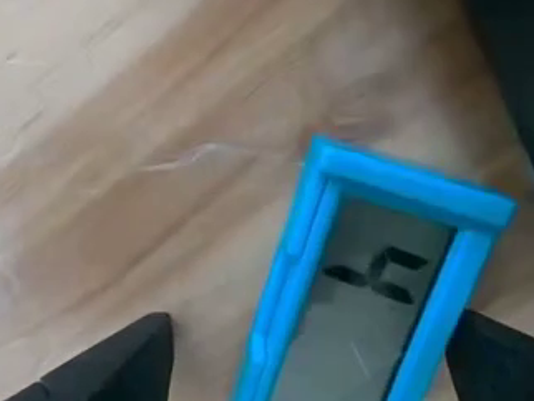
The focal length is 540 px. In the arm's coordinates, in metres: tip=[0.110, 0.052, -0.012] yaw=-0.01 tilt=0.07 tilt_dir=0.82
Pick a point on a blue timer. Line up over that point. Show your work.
Blue timer: pixel (367, 314)
Spot straight below the gripper: (321, 329)
Error right in the picture: about 0.009 m
Error up in the picture: about 0.003 m
Picture right, in the arm's axes = (cos(yaw), sin(yaw)) = (cos(-0.01), sin(-0.01)) = (1.000, -0.010)
Picture up, in the arm's axes = (-sin(yaw), cos(yaw)) = (0.010, 1.000)
Move = error right * picture right + error up * picture up = 0.009 * (1.000, -0.010) + 0.003 * (0.010, 1.000) = (0.009, 0.003) m
Goal = tip + move = (0.110, 0.052) + (0.009, 0.003) = (0.119, 0.055) m
Distance to move = sqrt(0.009^2 + 0.003^2) = 0.009 m
Lined up to begin with (within 0.02 m)? 0.009 < 0.02, so yes
